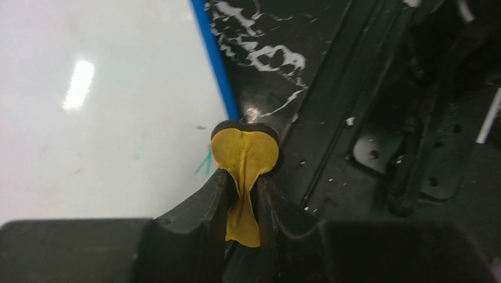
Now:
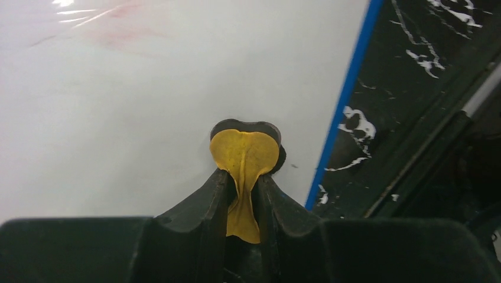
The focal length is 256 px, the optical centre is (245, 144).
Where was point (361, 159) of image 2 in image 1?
[297, 93]
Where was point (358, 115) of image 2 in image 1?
[281, 50]
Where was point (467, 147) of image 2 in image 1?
[416, 37]
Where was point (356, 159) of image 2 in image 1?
[292, 95]
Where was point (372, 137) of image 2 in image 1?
[303, 66]
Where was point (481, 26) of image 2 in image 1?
out of view
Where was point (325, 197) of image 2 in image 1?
hidden
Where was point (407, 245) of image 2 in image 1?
on the gripper
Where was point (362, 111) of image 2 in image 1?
[284, 44]
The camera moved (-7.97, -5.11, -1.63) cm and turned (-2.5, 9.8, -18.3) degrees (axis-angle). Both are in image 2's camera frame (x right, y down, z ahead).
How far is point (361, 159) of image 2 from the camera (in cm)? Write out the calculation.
Same point in image 1: (297, 93)
Lens distortion: small
With the camera's turn undone = (297, 93) rotated by (2.5, -9.8, 18.3) degrees = (268, 95)
Parallax in x = 268 − 361 = -93 px
Pixels from centre = 268 − 245 = 23 px
Depth = (focal length × move right − pixels from centre × move ahead) / parallax = (256 × (-7.97) − 23 × (-1.63)) / (-93) = (-2040.32 − (-37.49)) / (-93) = -2002.83 / (-93) = 21.5 cm
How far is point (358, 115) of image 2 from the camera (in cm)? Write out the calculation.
Same point in image 1: (281, 50)
Lens distortion: small
With the camera's turn undone = (281, 50) rotated by (2.5, -9.8, 18.3) degrees = (267, 48)
Parallax in x = 267 − 358 = -91 px
Pixels from centre = 267 − 245 = 22 px
Depth = (focal length × move right − pixels from centre × move ahead) / parallax = (256 × (-7.97) − 22 × (-1.63)) / (-91) = (-2040.32 − (-35.86)) / (-91) = -2004.46 / (-91) = 22.0 cm
